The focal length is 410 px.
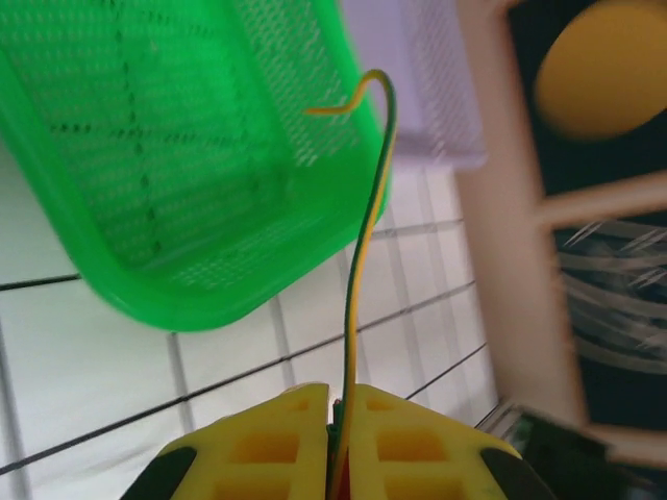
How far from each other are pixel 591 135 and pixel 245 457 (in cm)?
66.8

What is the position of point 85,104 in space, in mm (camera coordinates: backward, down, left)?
(-281, -102, 169)

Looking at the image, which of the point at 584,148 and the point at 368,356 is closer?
the point at 368,356

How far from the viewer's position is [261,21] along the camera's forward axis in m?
0.363

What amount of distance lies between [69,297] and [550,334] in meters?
0.647

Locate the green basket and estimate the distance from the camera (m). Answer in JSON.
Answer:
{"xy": [126, 282], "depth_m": 0.196}

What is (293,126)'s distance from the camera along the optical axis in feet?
1.266

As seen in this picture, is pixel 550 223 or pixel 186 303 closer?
pixel 186 303

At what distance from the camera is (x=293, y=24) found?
353 mm

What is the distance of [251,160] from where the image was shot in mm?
375

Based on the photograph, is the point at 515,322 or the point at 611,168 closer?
the point at 611,168

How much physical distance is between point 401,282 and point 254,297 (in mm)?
307

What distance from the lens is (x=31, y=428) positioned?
0.237 meters

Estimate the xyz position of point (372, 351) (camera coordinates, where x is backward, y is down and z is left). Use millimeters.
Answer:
(-460, 111, -46)

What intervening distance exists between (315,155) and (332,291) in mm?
139

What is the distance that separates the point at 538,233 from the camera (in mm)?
640

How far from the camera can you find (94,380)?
0.263 metres

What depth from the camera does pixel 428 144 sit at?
23.81 inches
